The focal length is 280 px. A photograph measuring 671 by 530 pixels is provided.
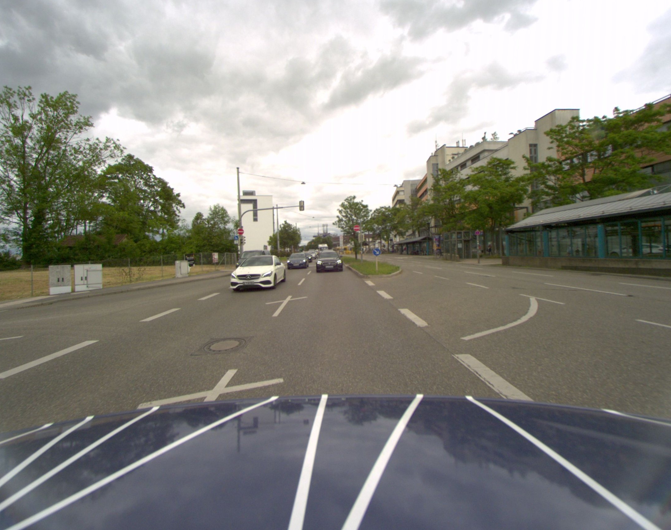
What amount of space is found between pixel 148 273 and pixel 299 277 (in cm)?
1300

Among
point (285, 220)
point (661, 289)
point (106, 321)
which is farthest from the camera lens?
point (285, 220)

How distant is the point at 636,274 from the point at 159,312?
794 inches

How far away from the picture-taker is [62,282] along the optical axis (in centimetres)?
1362

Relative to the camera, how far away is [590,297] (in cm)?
817

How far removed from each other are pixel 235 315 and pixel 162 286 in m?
10.3

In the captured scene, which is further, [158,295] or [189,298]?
[158,295]

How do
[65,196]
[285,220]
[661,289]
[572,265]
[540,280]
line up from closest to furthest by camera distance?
1. [661,289]
2. [540,280]
3. [572,265]
4. [65,196]
5. [285,220]

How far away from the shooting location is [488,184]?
118 feet

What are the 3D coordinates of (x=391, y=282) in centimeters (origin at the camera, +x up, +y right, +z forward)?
(-69, 221, 1141)

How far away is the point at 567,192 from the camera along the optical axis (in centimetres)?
2650

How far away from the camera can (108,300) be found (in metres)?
11.5

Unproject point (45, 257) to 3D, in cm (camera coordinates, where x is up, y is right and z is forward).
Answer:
(65, -2621, 2434)

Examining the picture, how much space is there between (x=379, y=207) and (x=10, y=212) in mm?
67239

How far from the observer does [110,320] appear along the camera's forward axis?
7.54m

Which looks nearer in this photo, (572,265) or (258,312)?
(258,312)

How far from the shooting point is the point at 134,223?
119 feet

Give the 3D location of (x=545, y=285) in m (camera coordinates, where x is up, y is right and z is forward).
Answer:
(-0.73, 7.66, 10.62)

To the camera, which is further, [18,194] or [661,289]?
[18,194]

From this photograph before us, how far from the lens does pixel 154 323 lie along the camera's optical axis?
22.7ft

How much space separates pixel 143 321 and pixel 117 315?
168cm

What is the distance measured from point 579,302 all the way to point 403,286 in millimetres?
4777

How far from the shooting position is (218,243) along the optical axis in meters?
31.2
